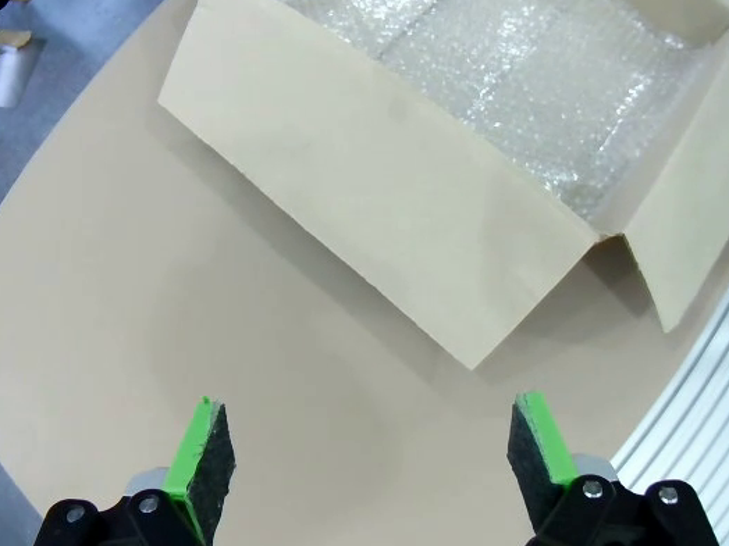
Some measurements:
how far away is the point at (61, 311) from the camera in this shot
Approximately 41.6 centimeters
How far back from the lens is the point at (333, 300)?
Approximately 39.7 centimeters
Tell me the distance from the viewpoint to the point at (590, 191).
Approximately 37.5 centimeters
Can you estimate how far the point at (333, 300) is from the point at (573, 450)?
Approximately 23.1 centimeters
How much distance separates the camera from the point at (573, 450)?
Approximately 36.6 centimeters
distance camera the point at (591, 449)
Approximately 36.5 centimeters
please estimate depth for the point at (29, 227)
Approximately 43.1 centimeters
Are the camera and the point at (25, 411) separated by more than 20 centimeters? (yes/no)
Yes
